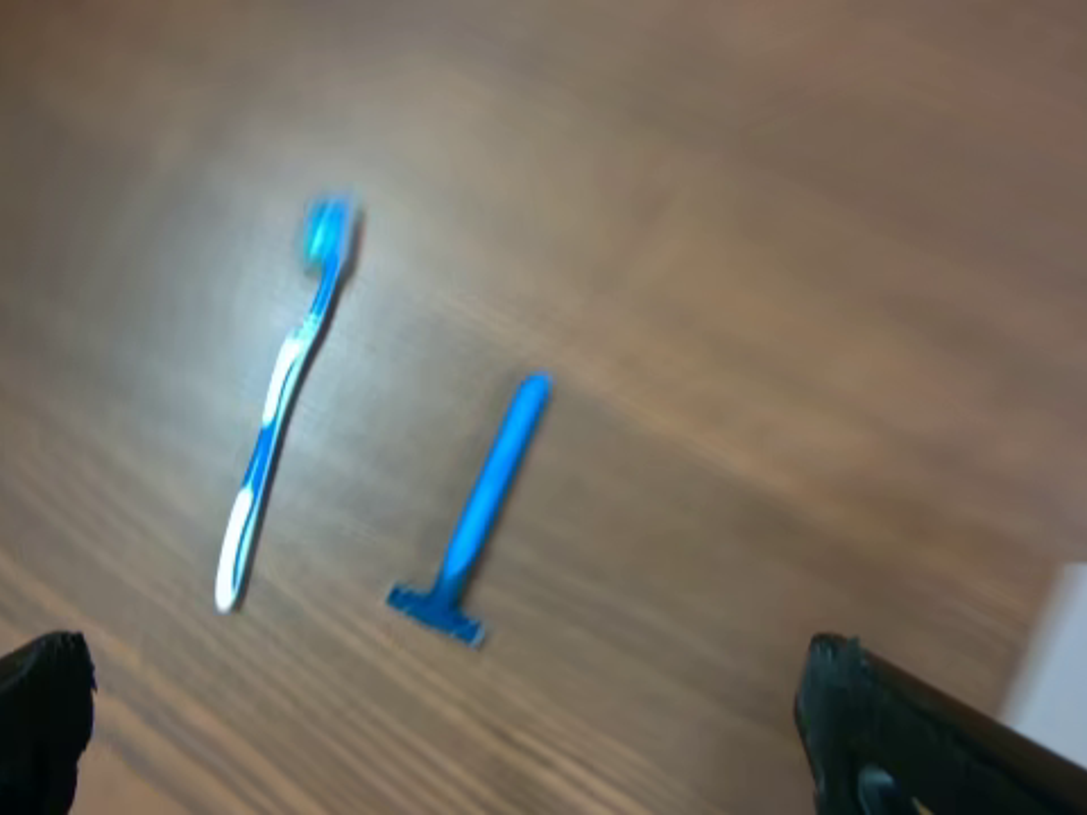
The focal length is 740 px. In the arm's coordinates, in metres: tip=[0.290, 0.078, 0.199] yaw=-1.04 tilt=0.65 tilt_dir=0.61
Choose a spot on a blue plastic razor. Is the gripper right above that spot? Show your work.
Blue plastic razor: pixel (431, 607)
Spot straight below the gripper: (474, 587)
Offset right in the image ≈ -0.017 m
Offset up in the image ≈ -0.007 m
Image right, in the arm's axes = (cos(yaw), sin(yaw)) = (cos(-1.04), sin(-1.04)) = (0.506, -0.862)
Image up, in the arm's axes = (-sin(yaw), cos(yaw)) = (0.862, 0.506)
Move = offset right × image right + offset up × image up = -0.017 × (0.506, -0.862) + (-0.007) × (0.862, 0.506) = (-0.015, 0.011) m
New position = tip + move = (0.290, 0.078) + (-0.015, 0.011) = (0.275, 0.089) m
Distance to move = √((-0.015)² + 0.011²) = 0.019 m
Lined up (within 0.02 m)? 0.019 < 0.02, so yes
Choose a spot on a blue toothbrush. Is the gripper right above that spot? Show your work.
Blue toothbrush: pixel (329, 216)
Spot straight below the gripper: (474, 587)
Offset right in the image ≈ -0.066 m
Offset up in the image ≈ 0.164 m
Image right, in the arm's axes = (cos(yaw), sin(yaw)) = (cos(-1.04), sin(-1.04)) = (0.506, -0.862)
Image up, in the arm's axes = (-sin(yaw), cos(yaw)) = (0.862, 0.506)
Move = offset right × image right + offset up × image up = -0.066 × (0.506, -0.862) + 0.164 × (0.862, 0.506) = (0.108, 0.140) m
New position = tip + move = (0.290, 0.078) + (0.108, 0.140) = (0.398, 0.218) m
Distance to move = √(0.108² + 0.140²) = 0.177 m
Lined up (within 0.02 m)? 0.177 ≥ 0.02, so no
